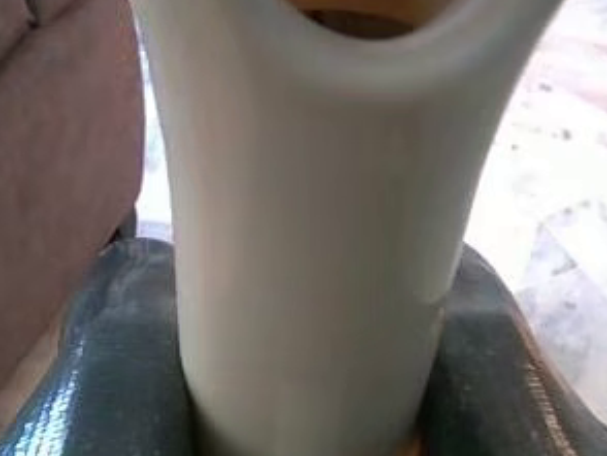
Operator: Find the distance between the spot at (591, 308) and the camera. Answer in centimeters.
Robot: I'd say 119.6 cm.
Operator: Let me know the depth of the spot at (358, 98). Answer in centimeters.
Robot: Maybe 7.3 cm.
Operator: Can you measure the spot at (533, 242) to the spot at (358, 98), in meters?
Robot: Estimated: 1.296 m.
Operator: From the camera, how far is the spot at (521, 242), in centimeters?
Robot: It's about 132.6 cm away.
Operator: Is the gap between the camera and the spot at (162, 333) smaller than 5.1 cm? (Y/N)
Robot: N
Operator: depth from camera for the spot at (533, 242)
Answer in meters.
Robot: Roughly 1.323 m from the viewpoint.
